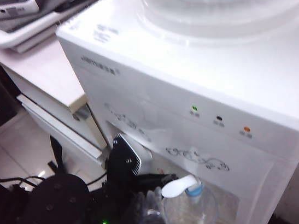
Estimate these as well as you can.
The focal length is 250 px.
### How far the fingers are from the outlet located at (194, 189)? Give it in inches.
10.0

